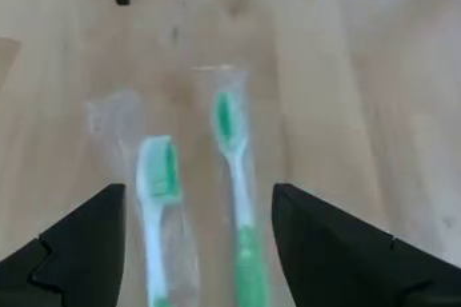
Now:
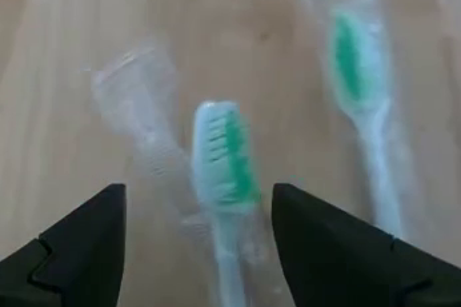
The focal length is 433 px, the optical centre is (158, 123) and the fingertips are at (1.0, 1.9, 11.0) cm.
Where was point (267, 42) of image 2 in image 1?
[175, 103]
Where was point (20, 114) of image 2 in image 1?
[3, 134]
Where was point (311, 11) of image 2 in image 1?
[204, 89]
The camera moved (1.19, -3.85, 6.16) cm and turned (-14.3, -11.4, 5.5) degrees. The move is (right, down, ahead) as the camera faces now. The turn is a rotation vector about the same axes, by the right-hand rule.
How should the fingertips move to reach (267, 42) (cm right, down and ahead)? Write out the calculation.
In image 1: (175, 103)
Lens distortion: small
Without the rotation = (175, 103) rotated by (14.3, 11.4, -5.5) degrees = (259, -17)
Shift in y = -17 - 42 = -59 px
Pixels from centre = -17 - 123 = -140 px
Depth = (focal length * move down - pixels from centre * move ahead) / shift = (433 * (-3.85) - (-140) * 6.16) / (-59) = (-1667.05 - (-862.4)) / (-59) = -804.65 / (-59) = 13.6 cm
Right of the camera = (x - centre x) * depth / focal length = (267 - 158) * 13.6 / 433 = 3.4 cm
Down from the camera = (y - centre y) * depth / focal length = (42 - 123) * 13.6 / 433 = -2.5 cm
From the fingertips = (right, down, depth) - fingertips = (3.4, -2.5, 13.6) - (1.0, 1.9, 11.0) = (2.4, -4.4, 2.6) cm
Between the fingers? no
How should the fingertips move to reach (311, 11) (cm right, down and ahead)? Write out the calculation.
In image 1: (204, 89)
Lens distortion: small
Without the rotation = (204, 89) rotated by (14.3, 11.4, -5.5) degrees = (290, -38)
Shift in y = -38 - 11 = -49 px
Pixels from centre = -38 - 123 = -161 px
Depth = (focal length * move down - pixels from centre * move ahead) / shift = (433 * (-3.85) - (-161) * 6.16) / (-49) = (-1667.05 - (-991.76)) / (-49) = -675.29 / (-49) = 13.8 cm
Right of the camera = (x - centre x) * depth / focal length = (311 - 158) * 13.8 / 433 = 4.9 cm
Down from the camera = (y - centre y) * depth / focal length = (11 - 123) * 13.8 / 433 = -3.6 cm
From the fingertips = (right, down, depth) - fingertips = (4.9, -3.6, 13.8) - (1.0, 1.9, 11.0) = (3.9, -5.5, 2.8) cm
Between the fingers? no
